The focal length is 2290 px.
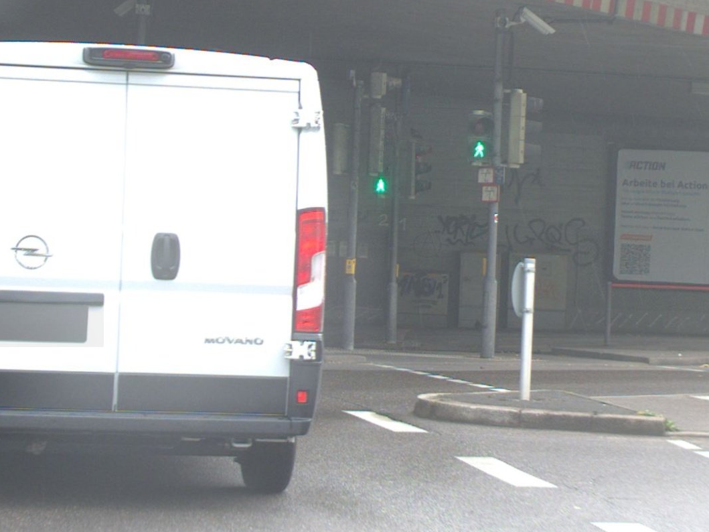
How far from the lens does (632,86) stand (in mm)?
37838

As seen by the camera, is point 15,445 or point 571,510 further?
point 571,510

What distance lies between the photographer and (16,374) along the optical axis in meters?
10.4

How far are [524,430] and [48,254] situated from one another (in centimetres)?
635

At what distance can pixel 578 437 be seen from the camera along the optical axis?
1576 cm

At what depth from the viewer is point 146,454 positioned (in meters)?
10.6

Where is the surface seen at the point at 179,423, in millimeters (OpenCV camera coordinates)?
(-814, 726, 10628)

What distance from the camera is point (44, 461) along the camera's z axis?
11241mm

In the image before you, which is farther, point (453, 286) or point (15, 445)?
point (453, 286)

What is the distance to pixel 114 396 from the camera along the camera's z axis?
10526mm

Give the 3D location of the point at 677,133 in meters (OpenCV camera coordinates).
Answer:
(6.26, -2.56, 44.68)

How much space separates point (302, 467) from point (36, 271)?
159 centimetres

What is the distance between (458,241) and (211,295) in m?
34.4

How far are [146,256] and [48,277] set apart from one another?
459 mm

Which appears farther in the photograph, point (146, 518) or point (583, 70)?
point (583, 70)

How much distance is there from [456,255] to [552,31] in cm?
1569

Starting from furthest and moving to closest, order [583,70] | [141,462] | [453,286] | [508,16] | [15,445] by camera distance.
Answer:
[453,286] > [583,70] > [508,16] > [141,462] > [15,445]

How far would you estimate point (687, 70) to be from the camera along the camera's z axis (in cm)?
3401

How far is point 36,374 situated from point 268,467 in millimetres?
1444

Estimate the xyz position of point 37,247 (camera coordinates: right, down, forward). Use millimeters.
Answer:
(-1446, -83, 10426)

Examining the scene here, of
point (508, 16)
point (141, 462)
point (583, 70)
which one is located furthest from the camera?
point (583, 70)

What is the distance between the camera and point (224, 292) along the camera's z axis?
1064 centimetres

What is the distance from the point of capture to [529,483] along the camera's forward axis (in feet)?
42.5
